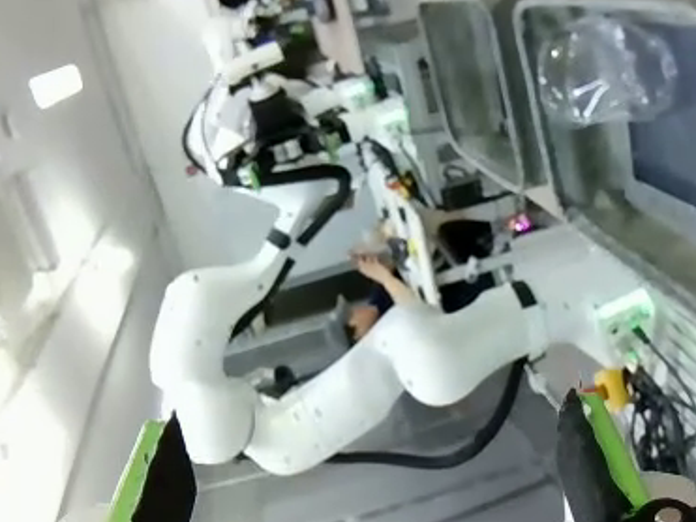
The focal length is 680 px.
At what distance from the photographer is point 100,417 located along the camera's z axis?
11.880 ft

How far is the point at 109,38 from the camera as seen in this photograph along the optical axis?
5.797 meters

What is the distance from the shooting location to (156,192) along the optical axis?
20.920 feet

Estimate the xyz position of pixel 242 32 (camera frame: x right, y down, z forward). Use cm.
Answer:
(-40.4, -87.1, 251.6)

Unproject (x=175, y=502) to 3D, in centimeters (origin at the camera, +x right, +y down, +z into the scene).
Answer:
(-3.4, 4.8, 12.7)

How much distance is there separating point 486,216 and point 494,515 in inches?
84.40

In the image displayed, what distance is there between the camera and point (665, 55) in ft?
1.597

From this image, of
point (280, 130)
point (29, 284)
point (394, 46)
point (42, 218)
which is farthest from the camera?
point (42, 218)

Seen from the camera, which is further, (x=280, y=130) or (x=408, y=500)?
(x=408, y=500)

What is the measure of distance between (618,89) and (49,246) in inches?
137.06

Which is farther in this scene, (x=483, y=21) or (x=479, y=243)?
(x=479, y=243)

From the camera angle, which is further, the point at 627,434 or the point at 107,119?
the point at 107,119

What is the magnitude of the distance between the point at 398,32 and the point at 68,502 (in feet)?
8.251

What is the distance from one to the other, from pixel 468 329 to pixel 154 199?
5.809 m

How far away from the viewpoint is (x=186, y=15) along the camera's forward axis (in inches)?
229.51

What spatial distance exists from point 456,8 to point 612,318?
0.497 metres

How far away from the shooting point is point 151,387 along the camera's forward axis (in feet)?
15.415

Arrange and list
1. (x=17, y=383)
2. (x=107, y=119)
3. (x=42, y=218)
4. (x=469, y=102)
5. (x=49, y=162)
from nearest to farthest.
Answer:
(x=469, y=102) < (x=17, y=383) < (x=42, y=218) < (x=49, y=162) < (x=107, y=119)

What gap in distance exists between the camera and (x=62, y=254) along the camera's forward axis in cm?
376.0

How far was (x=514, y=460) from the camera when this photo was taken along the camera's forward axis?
428.2 cm

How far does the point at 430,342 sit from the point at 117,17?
580.1 centimetres

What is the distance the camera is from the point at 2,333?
2.771 meters

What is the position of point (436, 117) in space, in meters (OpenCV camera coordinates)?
(0.301, -0.488, 2.298)
